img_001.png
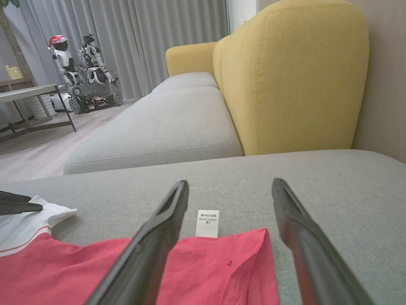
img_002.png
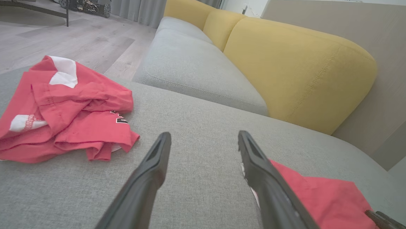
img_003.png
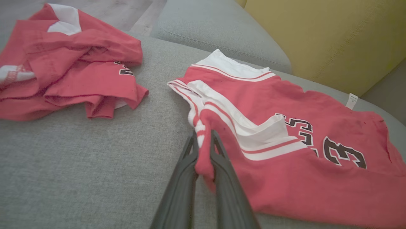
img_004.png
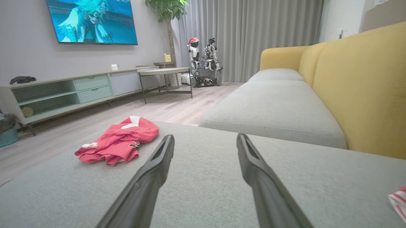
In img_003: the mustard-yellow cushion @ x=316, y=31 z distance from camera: 573 millimeters
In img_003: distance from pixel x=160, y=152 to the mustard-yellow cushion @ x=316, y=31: 736 millimeters
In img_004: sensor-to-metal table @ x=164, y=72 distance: 2187 millimeters
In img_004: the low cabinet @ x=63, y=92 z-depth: 1773 millimeters
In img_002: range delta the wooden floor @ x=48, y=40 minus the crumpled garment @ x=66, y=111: 1120 millimeters
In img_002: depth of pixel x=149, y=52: 793 millimeters
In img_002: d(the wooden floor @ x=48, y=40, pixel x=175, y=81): 1419 millimeters
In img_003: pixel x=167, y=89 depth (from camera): 212 millimeters
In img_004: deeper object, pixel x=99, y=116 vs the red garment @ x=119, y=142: pixel x=99, y=116
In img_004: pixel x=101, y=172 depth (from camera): 326 millimeters
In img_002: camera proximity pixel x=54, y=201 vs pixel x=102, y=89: pixel x=54, y=201
